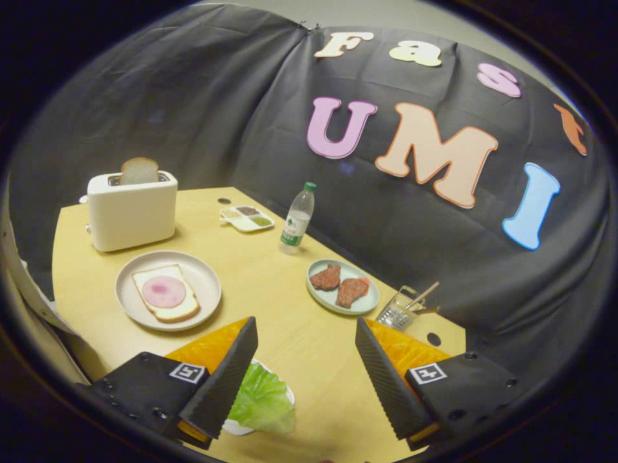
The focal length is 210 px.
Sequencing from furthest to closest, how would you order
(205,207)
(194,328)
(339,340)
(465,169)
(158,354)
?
(205,207) → (465,169) → (339,340) → (194,328) → (158,354)

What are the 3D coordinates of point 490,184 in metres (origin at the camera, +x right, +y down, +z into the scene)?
(0.506, -0.161, 0.412)

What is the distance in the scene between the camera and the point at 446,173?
489mm

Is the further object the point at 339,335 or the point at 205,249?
the point at 205,249

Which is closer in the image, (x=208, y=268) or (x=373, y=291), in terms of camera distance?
(x=208, y=268)

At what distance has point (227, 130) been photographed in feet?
2.840

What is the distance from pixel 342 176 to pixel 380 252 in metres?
0.322

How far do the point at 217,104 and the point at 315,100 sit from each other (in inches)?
18.33

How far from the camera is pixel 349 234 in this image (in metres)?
0.730

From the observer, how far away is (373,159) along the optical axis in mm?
616

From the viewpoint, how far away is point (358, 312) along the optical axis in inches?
16.65

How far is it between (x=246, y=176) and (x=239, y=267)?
25.65 inches

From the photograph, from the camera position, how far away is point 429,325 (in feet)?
1.546

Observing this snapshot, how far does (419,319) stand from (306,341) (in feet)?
1.148

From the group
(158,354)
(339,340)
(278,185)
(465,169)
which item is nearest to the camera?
(158,354)

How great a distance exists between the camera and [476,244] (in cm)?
47.1

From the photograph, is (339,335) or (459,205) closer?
(339,335)

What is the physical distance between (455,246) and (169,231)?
778mm

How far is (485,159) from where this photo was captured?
0.403 metres

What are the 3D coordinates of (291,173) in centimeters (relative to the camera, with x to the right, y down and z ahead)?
(-7.0, -27.0, 82.2)

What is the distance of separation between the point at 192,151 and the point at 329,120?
642 mm

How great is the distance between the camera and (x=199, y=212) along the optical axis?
64.0 cm

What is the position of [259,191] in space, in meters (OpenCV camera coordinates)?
(-0.228, -0.214, 0.942)
